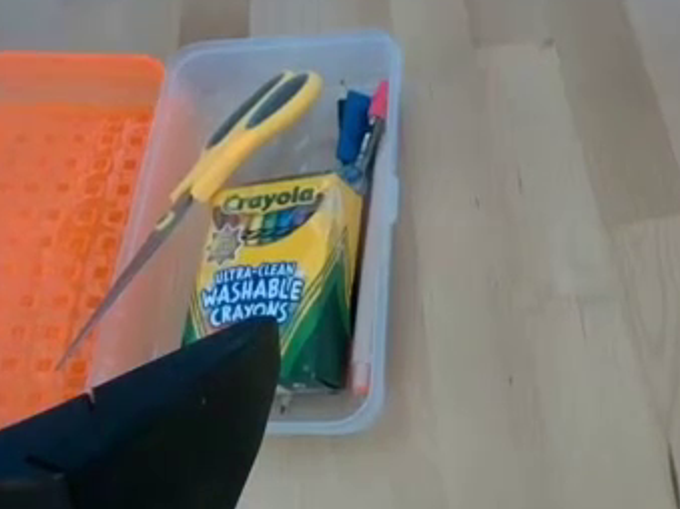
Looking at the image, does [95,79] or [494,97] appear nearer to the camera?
[494,97]

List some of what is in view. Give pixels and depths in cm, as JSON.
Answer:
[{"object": "case", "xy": [378, 283], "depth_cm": 30.8}]

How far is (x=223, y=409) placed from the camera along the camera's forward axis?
0.300ft

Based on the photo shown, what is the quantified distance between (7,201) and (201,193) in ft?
0.448

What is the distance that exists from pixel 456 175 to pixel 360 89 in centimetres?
8.4

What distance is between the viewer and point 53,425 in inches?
2.92

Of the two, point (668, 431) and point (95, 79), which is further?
point (95, 79)

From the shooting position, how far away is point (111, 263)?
1.227 feet

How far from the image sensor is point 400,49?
358 mm

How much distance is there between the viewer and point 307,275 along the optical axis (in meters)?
0.295

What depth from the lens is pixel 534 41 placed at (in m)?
0.370

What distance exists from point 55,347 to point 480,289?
0.716ft

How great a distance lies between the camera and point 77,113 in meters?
0.426

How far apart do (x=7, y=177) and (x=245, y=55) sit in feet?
0.509

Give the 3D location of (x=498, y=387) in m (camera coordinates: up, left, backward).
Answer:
(-0.061, -0.073, -0.292)

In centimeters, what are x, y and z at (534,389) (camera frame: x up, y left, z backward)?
(-6.2, -8.9, -28.7)

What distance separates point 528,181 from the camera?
13.05 inches

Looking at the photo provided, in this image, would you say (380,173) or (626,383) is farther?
(380,173)
